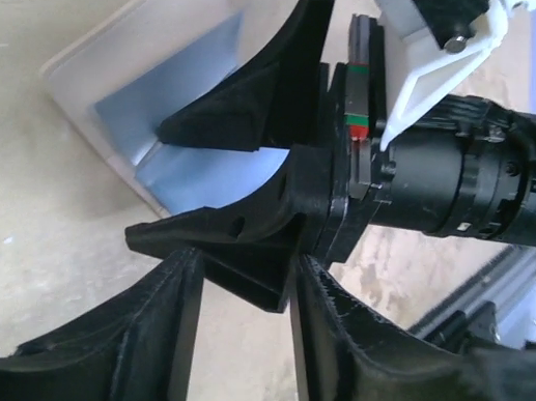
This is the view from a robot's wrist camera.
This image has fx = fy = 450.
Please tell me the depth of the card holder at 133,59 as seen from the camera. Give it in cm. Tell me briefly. Depth: 23 centimeters.
